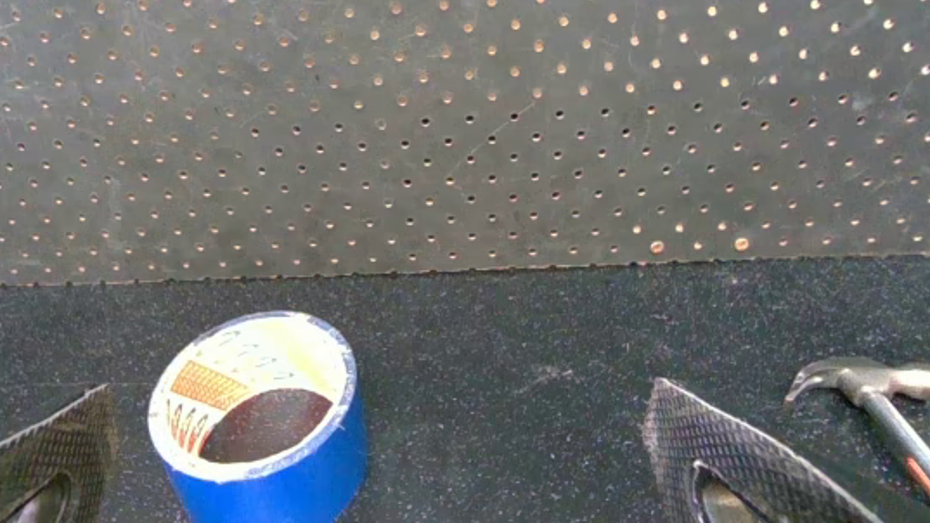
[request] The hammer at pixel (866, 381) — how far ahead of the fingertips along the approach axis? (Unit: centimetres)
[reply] Still 12.5 centimetres.
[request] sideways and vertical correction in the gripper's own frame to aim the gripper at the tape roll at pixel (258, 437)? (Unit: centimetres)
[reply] It's 6.3 centimetres to the left and 15.3 centimetres down in the gripper's frame.
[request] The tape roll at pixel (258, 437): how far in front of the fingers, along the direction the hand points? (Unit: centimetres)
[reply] About 11.9 centimetres, forward only.
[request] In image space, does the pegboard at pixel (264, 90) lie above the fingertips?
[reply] Yes.
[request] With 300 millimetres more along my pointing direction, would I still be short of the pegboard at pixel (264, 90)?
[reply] no
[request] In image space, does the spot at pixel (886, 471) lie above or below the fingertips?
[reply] The spot at pixel (886, 471) appears below the fingertips in the camera image.
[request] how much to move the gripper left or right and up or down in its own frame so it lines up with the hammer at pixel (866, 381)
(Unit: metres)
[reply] To center the hammer at pixel (866, 381) on the tool axis, the gripper moves 0.223 metres to the right and 0.118 metres down.
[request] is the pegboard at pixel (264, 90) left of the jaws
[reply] yes
